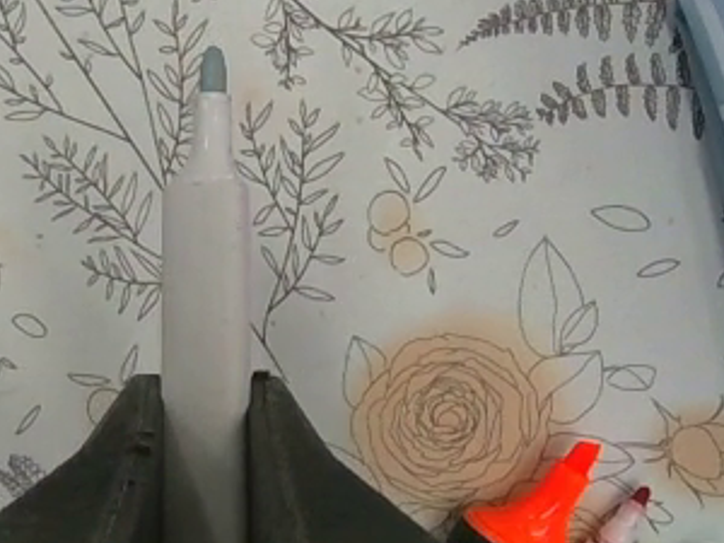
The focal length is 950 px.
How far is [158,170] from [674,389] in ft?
0.40

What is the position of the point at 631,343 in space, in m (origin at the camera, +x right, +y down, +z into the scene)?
(0.057, 0.016, 0.215)

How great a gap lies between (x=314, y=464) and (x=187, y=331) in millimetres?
30

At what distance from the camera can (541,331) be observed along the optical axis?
8.43 inches

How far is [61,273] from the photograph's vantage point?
207 millimetres

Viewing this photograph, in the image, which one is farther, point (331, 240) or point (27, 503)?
point (331, 240)

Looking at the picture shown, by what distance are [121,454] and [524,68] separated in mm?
138

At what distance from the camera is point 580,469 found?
0.20 meters

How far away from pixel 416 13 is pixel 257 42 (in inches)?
1.37

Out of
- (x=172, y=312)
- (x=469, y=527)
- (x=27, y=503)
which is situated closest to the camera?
(x=27, y=503)

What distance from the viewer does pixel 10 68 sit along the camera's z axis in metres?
0.20

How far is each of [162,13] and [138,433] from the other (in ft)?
0.40

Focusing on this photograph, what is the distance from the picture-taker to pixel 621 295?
21.5 cm

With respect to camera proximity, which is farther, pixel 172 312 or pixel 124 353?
pixel 124 353

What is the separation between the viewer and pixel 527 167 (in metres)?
0.21

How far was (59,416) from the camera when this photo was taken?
0.21m

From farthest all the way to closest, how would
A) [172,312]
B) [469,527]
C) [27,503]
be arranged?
[469,527] → [172,312] → [27,503]

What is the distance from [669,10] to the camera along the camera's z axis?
211 millimetres

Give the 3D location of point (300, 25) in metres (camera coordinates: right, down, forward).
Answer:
(-0.014, -0.053, 0.207)

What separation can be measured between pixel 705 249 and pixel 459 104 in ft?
0.20

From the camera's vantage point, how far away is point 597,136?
212mm

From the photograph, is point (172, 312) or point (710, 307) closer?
point (172, 312)

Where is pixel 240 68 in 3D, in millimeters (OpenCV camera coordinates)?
(-27, -44, 207)
